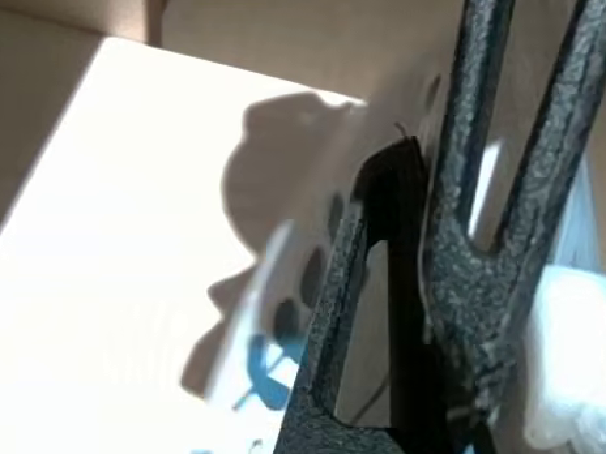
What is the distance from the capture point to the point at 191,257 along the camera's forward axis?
0.292m

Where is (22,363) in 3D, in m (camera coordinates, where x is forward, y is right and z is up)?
(0.263, -0.084, -0.041)

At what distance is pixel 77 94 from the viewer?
0.325m

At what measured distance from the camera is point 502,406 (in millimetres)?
71

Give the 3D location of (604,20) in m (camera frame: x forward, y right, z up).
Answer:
(0.074, 0.027, 0.018)

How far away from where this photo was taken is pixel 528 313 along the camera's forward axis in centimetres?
7.1

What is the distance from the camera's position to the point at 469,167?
0.074 metres

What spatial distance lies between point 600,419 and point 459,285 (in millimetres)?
16

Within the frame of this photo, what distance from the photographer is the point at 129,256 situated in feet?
0.950

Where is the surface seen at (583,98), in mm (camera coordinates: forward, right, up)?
(72, 25, 11)

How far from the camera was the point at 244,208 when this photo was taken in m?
0.307

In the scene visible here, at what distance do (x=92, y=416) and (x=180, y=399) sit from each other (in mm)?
26

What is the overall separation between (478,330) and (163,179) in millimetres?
247

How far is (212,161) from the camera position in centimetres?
31.6

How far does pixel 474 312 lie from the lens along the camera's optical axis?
0.071 m
